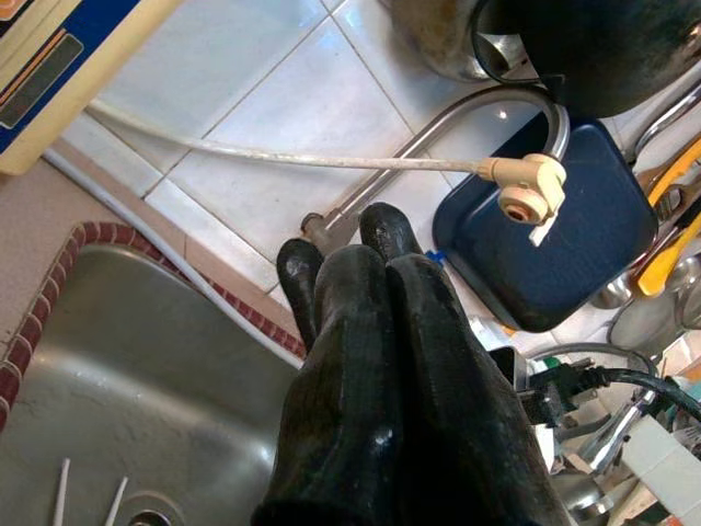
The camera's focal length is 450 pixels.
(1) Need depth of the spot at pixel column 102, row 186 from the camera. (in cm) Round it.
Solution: ~38cm
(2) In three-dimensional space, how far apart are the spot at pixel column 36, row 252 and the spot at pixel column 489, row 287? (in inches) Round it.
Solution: ~19in
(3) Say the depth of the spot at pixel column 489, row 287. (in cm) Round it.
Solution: ~58cm
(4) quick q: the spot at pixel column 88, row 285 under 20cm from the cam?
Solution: no
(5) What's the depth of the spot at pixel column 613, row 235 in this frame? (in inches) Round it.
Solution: ~23in
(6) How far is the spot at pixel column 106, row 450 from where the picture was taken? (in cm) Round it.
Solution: ~40cm
